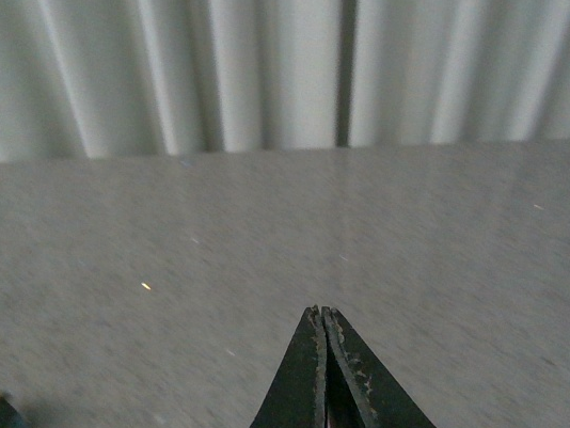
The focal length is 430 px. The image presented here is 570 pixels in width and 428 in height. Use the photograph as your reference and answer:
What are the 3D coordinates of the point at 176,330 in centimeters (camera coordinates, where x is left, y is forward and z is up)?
(8.9, 34.2, -9.5)

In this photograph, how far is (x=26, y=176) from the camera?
1.818 feet

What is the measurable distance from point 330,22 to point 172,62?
0.671 feet

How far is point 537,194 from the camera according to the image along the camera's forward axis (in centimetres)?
51.0

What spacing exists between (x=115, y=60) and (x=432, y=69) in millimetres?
423

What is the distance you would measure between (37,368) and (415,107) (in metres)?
0.547

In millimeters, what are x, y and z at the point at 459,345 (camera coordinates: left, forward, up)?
(-135, 330, -102)

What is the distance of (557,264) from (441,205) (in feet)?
0.424

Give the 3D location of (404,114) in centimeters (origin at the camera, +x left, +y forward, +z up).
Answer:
(-17.0, 61.7, 14.2)

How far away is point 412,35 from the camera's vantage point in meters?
0.556

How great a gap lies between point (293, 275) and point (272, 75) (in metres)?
0.309

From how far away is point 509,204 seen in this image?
0.493 metres

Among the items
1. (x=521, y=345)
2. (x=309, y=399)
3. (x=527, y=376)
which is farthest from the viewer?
(x=521, y=345)

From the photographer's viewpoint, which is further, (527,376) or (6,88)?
(6,88)

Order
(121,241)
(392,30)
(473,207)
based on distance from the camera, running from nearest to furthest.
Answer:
(121,241), (473,207), (392,30)

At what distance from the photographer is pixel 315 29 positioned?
0.529 meters

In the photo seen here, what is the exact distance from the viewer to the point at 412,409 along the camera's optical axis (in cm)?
6.6

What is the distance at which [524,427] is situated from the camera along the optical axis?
0.906 ft

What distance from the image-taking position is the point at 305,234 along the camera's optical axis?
447mm

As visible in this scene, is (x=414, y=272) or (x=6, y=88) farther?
(x=6, y=88)

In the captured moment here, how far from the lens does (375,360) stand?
0.078m

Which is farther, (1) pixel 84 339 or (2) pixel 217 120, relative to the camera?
(2) pixel 217 120

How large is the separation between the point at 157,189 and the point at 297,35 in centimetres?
26.1
